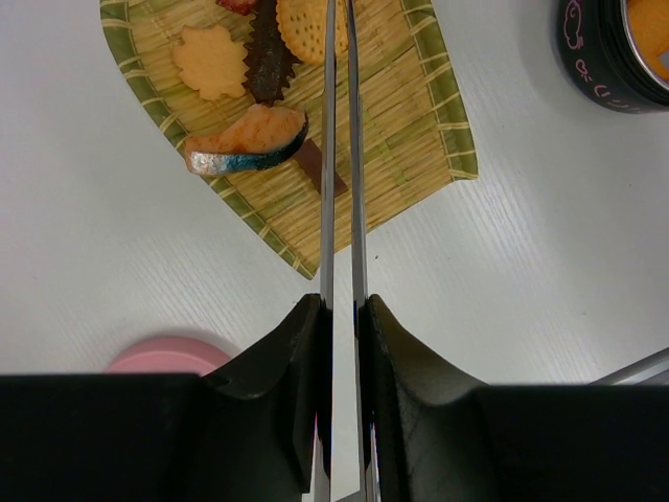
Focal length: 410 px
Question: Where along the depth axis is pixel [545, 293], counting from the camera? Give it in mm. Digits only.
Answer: 300

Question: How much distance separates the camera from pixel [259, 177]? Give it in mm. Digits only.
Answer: 253

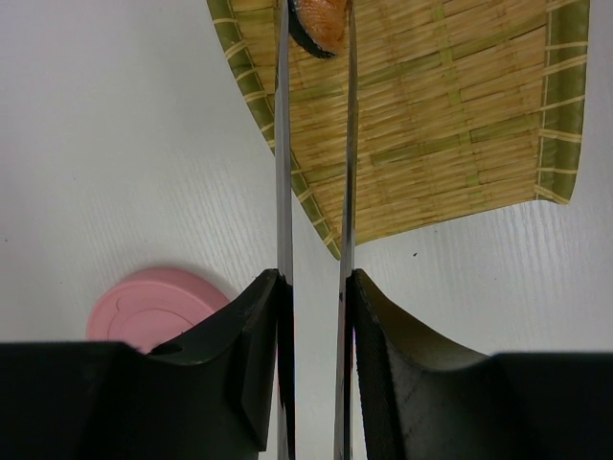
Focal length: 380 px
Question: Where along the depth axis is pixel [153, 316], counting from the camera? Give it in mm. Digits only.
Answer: 261

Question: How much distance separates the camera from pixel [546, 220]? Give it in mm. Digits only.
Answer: 219

